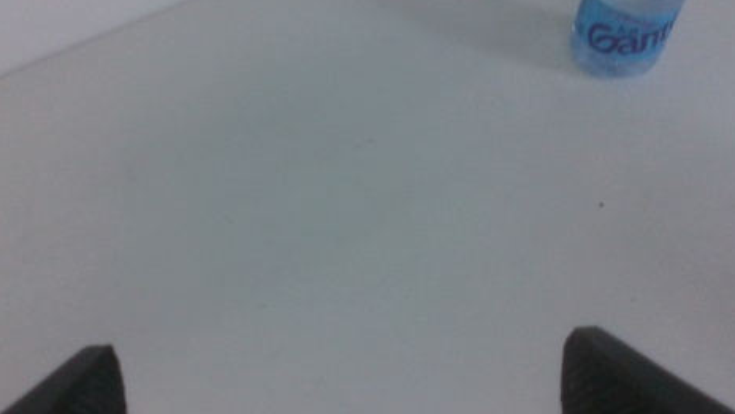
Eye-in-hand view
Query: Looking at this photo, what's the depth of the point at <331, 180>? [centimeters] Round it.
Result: 48 cm
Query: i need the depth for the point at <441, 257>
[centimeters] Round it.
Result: 44 cm
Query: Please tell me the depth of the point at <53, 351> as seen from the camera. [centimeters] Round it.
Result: 40 cm
